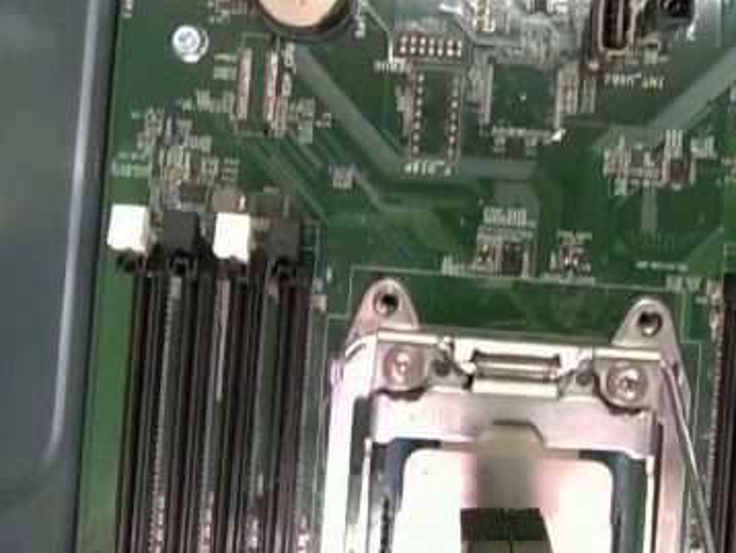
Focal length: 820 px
(1) How far does the cpu at pixel (422, 512) lie from the point of view of this shot? Use inches. Answer in a sentence.
Solution: Relative to the camera, the cpu at pixel (422, 512) sits at a depth of 6.7 inches.
(2) how far away is the spot at pixel (64, 122) from the camera in this shot
Use inches. Answer in a sentence.
Solution: The image puts the spot at pixel (64, 122) at a depth of 6.6 inches.
(3) In the actual world, the spot at pixel (64, 122) is how far from the motherboard at pixel (523, 157)? Use inches. Answer in a sentence.
Solution: The distance of the spot at pixel (64, 122) from the motherboard at pixel (523, 157) is about 3.7 inches.
(4) Find out if the motherboard at pixel (523, 157) is farther than 10 inches from the camera
(Y/N)
Solution: N
(5) How far back from the lens is the spot at pixel (496, 321)? Use inches. Answer in a sentence.
Solution: The camera depth at the spot at pixel (496, 321) is 6.8 inches.
